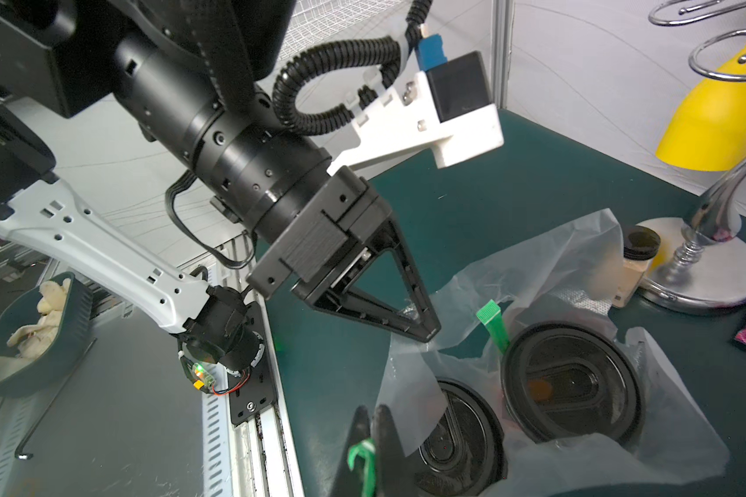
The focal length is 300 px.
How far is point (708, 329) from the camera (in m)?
0.367
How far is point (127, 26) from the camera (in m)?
0.127
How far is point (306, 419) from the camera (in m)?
0.423
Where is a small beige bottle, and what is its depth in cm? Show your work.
Location: (635, 268)
Opposite edges: (633, 294), (643, 226)
Size in pixels = √((643 - 633)² + (294 - 226)²) = 69 px
Real size ≈ 8.5 cm
Depth = focal length × real size / size in pixels = 300 × 8.5 / 69 = 37.0 cm
